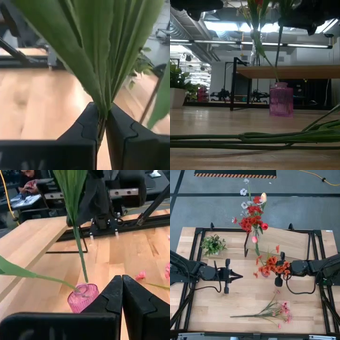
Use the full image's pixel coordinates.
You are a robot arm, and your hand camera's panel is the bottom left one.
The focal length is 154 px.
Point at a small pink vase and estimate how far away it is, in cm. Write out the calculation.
Location: (81, 297)
Endpoints: (70, 307), (94, 284)
Size in pixels = √((94 - 70)² + (307 - 284)²) = 33 px
Actual size ≈ 6.9 cm
Depth = focal length × actual size / size in pixels = 154 × 6.9 / 33 = 32.2 cm
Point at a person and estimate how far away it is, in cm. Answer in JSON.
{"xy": [31, 181], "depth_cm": 208.1}
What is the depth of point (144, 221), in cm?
61.9
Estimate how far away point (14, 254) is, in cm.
34.6
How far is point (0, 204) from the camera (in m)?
1.733
